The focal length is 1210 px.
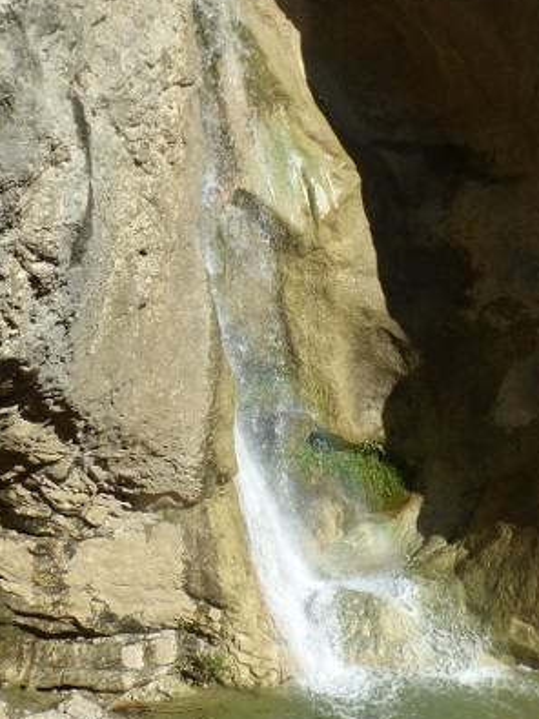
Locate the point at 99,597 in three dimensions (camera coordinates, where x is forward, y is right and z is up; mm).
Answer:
(7066, -968, -1355)

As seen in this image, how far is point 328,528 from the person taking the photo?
27.5 feet

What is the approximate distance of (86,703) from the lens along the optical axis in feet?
22.7

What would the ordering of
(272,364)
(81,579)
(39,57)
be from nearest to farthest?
(39,57), (81,579), (272,364)

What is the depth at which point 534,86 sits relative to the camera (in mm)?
8031

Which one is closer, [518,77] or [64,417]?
[64,417]

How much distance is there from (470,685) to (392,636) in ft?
1.81

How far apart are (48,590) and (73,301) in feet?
5.97

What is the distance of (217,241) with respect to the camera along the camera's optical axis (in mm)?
8469

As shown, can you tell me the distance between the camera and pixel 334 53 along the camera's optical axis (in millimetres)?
9186

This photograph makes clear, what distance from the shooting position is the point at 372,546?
8451 millimetres

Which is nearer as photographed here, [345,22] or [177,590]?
[177,590]

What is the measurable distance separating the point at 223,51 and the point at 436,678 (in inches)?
179

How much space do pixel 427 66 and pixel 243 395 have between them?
9.46 ft

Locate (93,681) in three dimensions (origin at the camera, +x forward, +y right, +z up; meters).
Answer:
(7.08, -1.00, -1.83)

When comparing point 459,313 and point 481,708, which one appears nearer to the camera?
point 481,708

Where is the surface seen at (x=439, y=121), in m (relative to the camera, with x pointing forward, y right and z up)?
(9.10, 1.30, 1.82)

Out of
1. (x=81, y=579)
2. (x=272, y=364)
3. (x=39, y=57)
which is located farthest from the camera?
(x=272, y=364)

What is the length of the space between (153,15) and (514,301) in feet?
11.1

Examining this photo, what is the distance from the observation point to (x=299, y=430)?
8.55m

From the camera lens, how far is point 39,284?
583 centimetres

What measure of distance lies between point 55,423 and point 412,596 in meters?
2.83

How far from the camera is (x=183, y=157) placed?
6.89 m
